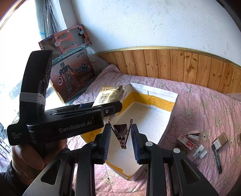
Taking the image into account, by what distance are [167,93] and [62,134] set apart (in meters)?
0.34

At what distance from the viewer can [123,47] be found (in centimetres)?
64.1

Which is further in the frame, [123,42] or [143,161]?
[123,42]

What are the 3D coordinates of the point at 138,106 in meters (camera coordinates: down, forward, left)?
(0.043, 0.452, -0.089)

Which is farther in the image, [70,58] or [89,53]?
[89,53]

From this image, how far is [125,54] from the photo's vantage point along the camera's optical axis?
669mm

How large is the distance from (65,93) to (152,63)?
72.5cm

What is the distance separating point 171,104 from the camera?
12.73 inches

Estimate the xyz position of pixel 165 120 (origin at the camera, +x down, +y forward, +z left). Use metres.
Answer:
(0.092, 0.347, -0.190)

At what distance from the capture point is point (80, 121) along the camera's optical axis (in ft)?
0.26

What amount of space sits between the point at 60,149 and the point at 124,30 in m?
0.72

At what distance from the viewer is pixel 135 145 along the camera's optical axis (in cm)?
8.3

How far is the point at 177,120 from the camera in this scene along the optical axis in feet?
1.07

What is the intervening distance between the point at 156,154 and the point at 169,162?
0.02 m

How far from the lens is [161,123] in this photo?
343mm

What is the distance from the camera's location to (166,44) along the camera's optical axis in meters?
0.44

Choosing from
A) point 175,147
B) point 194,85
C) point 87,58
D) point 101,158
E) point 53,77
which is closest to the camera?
point 101,158

